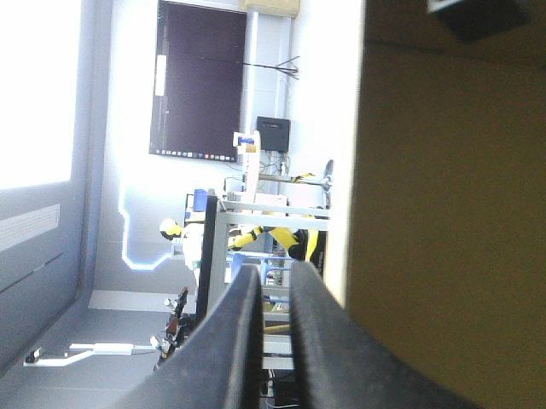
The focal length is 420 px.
**Is the gap between the camera and the spot at pixel 143,167 smaller than 6 m?**
Yes.

**Distance of the spot at pixel 130,16 relative to the spot at pixel 49,101, in meters?**
1.47

**Which one is closer to the lens, the spot at pixel 71,328 or the spot at pixel 49,101, in this image?**
spot at pixel 49,101

**Checking: how far is the spot at pixel 26,394 from my camera right now, in meters?**
3.40

